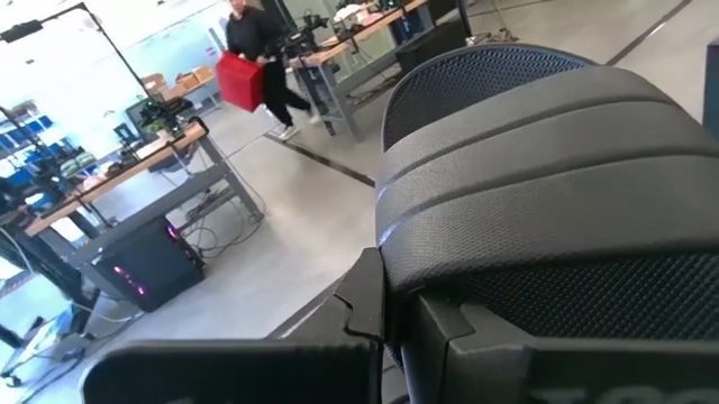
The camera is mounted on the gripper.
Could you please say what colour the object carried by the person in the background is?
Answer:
The object the person is carrying is red.
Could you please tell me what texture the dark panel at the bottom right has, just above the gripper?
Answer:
A fine mesh texture
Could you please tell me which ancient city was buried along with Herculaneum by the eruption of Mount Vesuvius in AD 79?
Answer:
The city of Pompeii was buried along with Herculaneum.
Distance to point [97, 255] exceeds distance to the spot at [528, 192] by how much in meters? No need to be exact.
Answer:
2.2
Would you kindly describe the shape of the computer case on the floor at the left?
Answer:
It is a rectangular box.
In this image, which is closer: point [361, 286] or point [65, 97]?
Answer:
point [361, 286]
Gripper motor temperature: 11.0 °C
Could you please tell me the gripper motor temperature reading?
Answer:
The gripper motor temperature reads 11.0 °C.
